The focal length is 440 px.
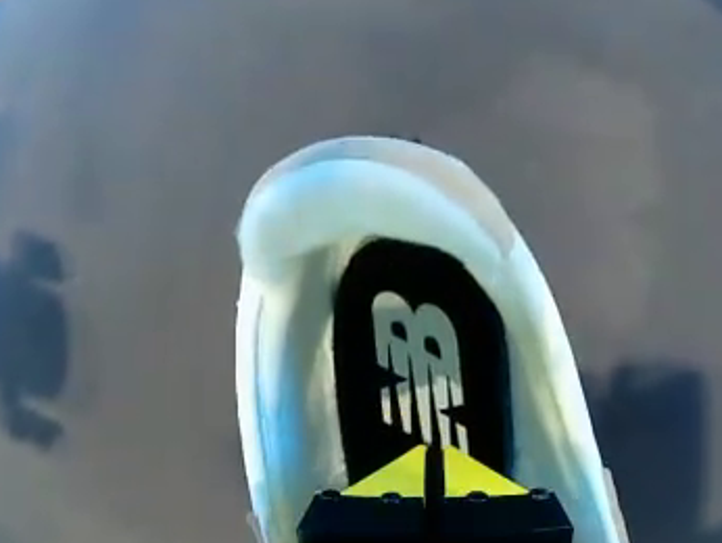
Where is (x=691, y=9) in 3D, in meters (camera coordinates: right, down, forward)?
(0.191, -0.165, 0.176)

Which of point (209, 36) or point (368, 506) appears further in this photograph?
point (209, 36)

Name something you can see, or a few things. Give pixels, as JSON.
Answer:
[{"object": "smooth black insole", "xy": [401, 335]}]

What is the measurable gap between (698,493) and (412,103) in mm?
240

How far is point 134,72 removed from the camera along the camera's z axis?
0.762 feet

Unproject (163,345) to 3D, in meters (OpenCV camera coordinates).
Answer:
(-0.100, 0.036, 0.205)

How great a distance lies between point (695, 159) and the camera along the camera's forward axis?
168mm

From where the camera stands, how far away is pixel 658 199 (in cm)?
17.0

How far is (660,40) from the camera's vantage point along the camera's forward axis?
178 mm

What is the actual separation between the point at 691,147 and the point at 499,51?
110 mm

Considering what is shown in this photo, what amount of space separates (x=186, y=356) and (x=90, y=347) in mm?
70

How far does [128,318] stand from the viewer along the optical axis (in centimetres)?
21.0

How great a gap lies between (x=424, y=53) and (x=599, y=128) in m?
0.093

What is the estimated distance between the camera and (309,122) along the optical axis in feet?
0.670

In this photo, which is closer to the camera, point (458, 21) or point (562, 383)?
point (562, 383)

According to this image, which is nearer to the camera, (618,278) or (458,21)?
(618,278)

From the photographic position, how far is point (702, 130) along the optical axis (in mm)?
169

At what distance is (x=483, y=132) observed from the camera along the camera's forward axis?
18.9 cm
